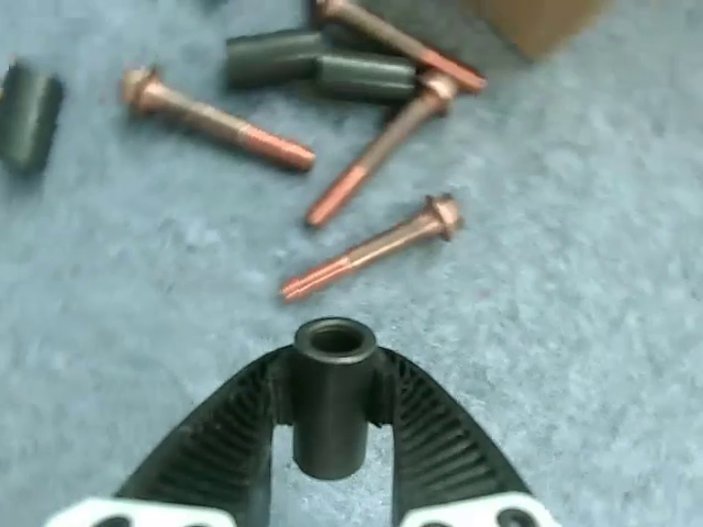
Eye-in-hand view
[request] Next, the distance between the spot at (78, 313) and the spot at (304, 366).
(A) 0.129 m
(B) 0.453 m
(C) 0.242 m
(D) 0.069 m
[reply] A
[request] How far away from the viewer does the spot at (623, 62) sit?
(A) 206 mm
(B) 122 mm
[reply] A
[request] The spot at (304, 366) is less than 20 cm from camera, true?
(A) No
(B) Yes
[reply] B
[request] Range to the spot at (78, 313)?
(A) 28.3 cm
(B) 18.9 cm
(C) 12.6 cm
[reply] B
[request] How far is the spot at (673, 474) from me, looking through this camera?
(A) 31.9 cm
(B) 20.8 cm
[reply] B
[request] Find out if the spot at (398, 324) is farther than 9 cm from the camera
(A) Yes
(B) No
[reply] A
